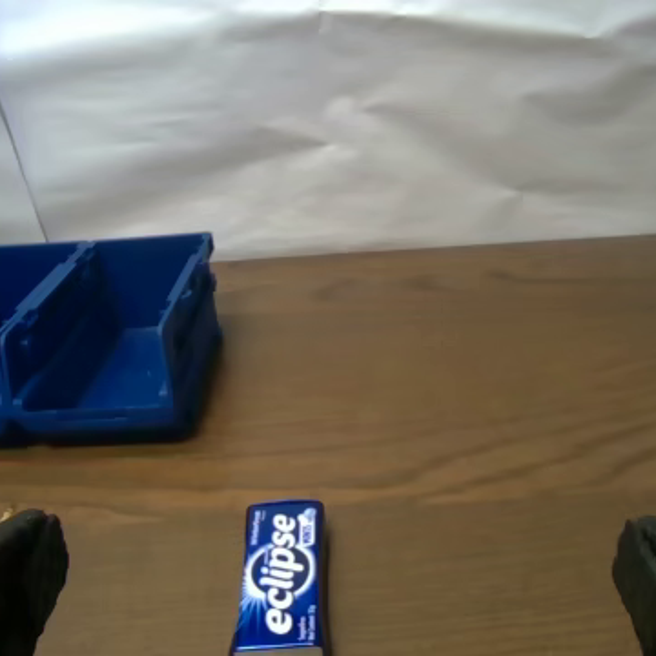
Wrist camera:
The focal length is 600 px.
**Question:** distance from fingertips to the blue pack? Give it in inches. A rough figure will do. Format: JSON
**Answer:** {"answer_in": 7}

